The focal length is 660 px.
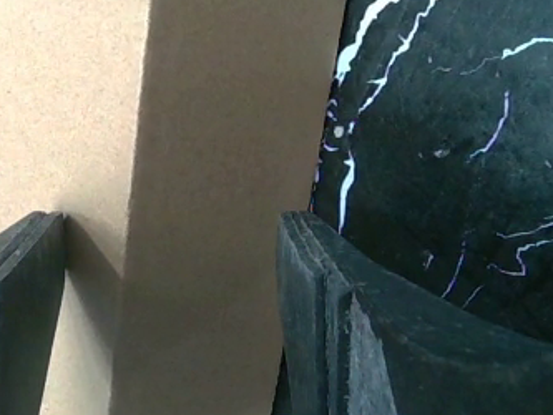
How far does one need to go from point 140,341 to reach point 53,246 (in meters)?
0.028

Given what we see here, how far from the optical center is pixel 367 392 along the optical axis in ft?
0.277

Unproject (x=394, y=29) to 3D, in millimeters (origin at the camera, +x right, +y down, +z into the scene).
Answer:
(27, -41, 151)

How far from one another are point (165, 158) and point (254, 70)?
0.092 feet

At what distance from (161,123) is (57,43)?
32 millimetres

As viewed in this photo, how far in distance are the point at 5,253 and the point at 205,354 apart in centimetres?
6.6

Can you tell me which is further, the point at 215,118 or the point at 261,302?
the point at 261,302

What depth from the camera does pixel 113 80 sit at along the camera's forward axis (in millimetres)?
123

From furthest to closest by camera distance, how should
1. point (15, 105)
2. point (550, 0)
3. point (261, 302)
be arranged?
point (261, 302)
point (15, 105)
point (550, 0)

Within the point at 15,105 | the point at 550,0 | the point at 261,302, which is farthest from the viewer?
the point at 261,302

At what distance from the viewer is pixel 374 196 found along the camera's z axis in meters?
0.163

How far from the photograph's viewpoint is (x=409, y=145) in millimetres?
154

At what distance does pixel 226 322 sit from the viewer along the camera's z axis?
0.163 m

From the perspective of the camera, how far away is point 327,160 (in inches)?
6.69

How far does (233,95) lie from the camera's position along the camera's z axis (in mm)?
136

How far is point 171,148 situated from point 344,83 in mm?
54

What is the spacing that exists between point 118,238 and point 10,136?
0.046 metres

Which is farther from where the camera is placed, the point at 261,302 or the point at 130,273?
the point at 261,302

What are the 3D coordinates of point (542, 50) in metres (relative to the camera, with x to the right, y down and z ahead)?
(0.052, -0.031, 0.131)

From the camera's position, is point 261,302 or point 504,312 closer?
point 504,312

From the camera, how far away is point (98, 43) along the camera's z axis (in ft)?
0.407

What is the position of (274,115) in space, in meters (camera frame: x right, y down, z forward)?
(-0.001, -0.021, 0.149)

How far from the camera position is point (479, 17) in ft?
0.453
